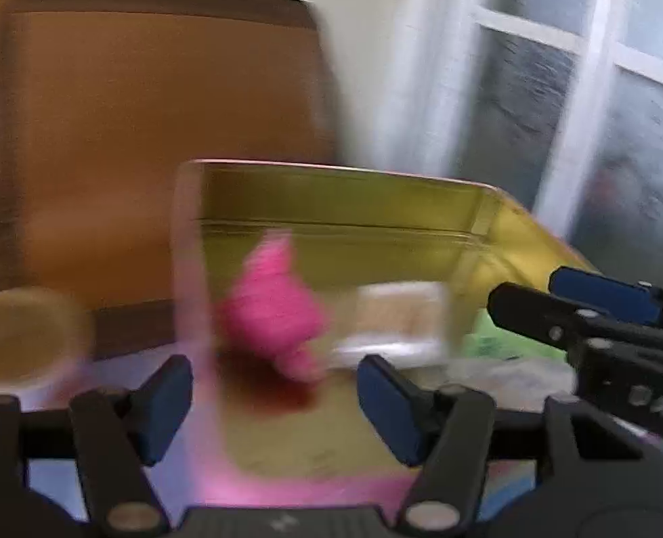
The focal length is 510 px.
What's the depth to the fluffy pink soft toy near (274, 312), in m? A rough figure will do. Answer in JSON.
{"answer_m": 0.29}
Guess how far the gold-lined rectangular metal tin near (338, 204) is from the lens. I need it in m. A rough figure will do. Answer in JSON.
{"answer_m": 0.45}
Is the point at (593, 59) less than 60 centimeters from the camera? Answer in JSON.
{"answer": true}
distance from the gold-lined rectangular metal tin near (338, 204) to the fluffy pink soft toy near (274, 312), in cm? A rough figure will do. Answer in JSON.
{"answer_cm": 19}
